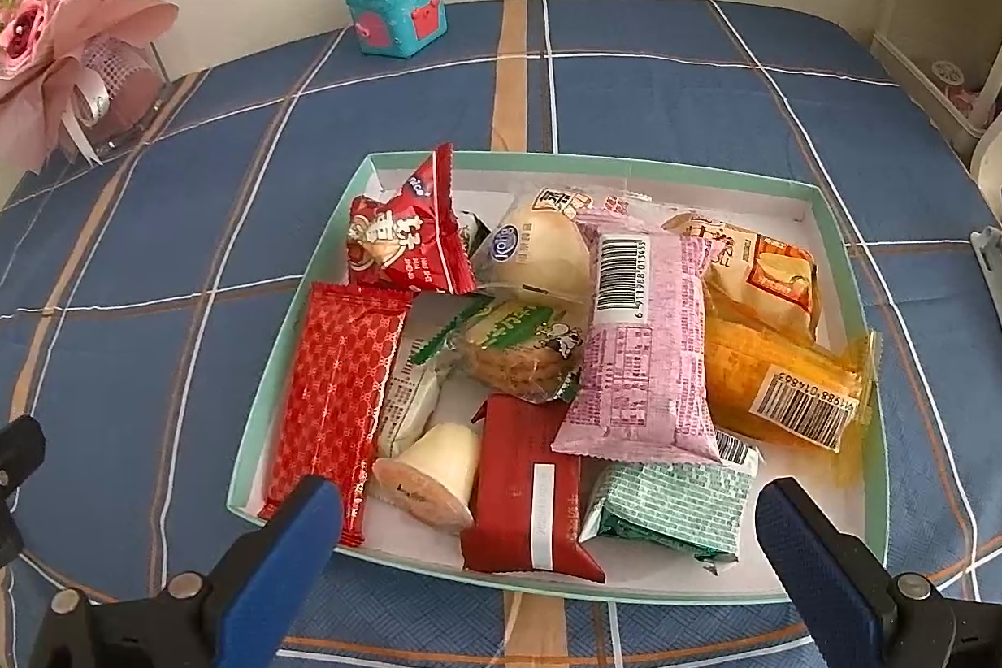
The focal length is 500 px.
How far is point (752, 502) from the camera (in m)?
0.204
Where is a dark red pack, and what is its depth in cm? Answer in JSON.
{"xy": [528, 487], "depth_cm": 19.1}
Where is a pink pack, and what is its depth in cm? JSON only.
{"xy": [641, 403], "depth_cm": 17.2}
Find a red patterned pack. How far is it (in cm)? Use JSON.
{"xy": [353, 329], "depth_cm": 21.6}
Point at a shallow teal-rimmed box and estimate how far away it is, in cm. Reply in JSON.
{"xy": [483, 175], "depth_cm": 30.1}
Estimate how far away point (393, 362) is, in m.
0.212
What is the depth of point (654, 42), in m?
0.413
